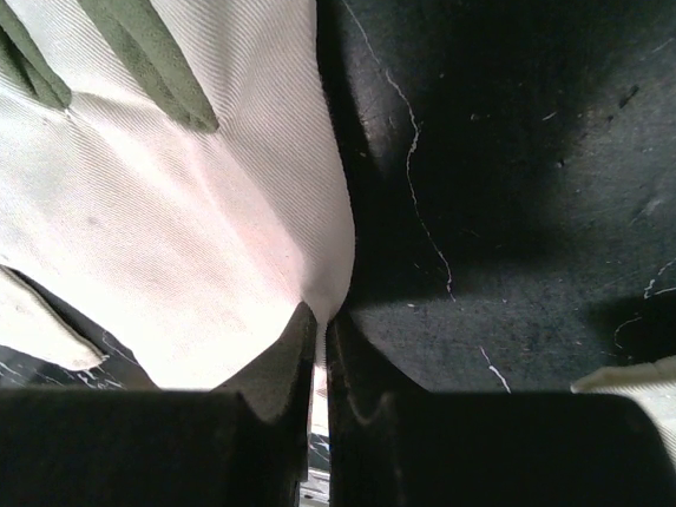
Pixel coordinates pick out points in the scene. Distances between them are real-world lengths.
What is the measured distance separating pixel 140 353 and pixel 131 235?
0.251 ft

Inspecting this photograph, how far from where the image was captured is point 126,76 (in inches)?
3.86

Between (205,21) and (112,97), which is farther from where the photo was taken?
(112,97)

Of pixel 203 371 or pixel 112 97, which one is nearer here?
pixel 112 97

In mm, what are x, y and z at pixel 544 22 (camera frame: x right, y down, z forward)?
(33, -37, 74)

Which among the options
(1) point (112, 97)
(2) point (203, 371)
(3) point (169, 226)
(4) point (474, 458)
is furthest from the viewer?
(2) point (203, 371)

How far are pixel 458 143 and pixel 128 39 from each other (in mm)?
70

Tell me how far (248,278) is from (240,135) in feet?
0.181

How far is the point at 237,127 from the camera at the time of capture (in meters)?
0.098

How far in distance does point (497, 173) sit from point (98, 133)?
0.097m

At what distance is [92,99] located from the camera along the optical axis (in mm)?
107

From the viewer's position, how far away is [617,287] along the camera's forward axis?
108 millimetres

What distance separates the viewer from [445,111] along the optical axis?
0.296 ft

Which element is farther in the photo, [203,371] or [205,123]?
[203,371]

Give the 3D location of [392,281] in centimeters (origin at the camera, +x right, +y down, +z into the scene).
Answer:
(1.5, 0.8, 13.3)

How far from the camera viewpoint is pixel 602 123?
0.082 m

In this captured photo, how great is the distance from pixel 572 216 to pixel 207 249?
0.320 feet

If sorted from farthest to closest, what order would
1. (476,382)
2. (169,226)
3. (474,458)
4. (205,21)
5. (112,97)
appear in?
1. (476,382)
2. (169,226)
3. (112,97)
4. (205,21)
5. (474,458)

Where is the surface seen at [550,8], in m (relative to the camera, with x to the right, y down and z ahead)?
(0.033, -0.038, 0.072)

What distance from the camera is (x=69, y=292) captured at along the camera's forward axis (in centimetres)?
17.4

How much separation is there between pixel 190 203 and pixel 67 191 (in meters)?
0.041

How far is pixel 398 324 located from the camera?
0.147 metres

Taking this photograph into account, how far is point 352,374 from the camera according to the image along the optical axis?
8.7 cm
